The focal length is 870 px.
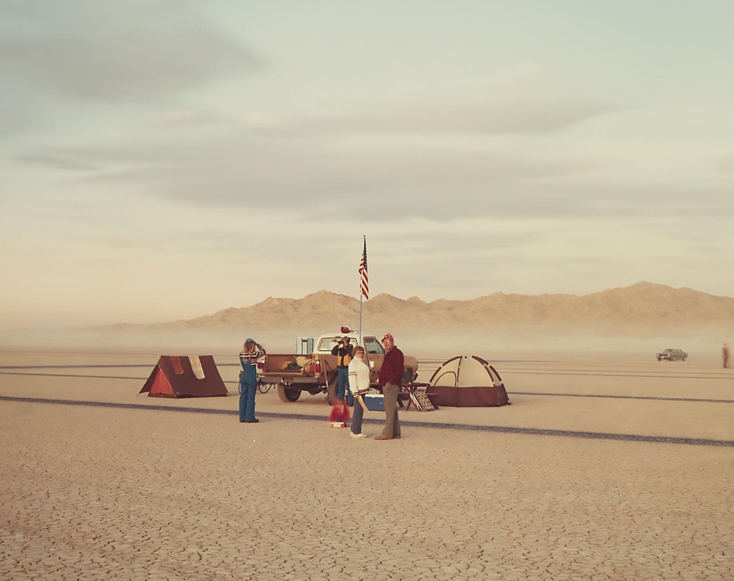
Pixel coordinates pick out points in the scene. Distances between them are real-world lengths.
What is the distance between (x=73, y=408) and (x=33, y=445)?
710 cm

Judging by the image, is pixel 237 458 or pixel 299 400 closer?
pixel 237 458

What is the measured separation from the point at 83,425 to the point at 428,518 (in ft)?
34.1

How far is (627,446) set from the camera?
45.4 ft

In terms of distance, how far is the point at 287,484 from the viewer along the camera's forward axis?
10212 millimetres

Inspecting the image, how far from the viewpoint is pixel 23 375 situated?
37.5 metres

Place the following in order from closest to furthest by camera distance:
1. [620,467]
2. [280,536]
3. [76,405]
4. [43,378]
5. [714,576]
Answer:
[714,576] < [280,536] < [620,467] < [76,405] < [43,378]

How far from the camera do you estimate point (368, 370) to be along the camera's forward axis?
15209mm

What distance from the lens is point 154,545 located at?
24.0ft

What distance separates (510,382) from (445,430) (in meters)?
18.2

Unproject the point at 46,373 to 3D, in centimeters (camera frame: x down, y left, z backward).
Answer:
(373, 1430, -3904)

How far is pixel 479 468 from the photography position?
11428 mm

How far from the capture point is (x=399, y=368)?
15.0 m

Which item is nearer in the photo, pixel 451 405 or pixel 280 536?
pixel 280 536

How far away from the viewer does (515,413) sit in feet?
64.5

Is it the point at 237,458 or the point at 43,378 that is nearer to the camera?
the point at 237,458

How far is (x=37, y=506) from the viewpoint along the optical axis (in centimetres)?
893

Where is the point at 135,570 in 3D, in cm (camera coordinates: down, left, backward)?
(212, 175, -656)

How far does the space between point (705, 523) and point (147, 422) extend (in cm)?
1185

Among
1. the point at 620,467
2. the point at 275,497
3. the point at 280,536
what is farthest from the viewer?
the point at 620,467

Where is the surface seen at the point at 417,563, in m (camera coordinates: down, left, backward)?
(2.14, -0.39, -6.79)

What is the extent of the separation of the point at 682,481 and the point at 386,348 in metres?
6.95

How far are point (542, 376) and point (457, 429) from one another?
23.5 metres
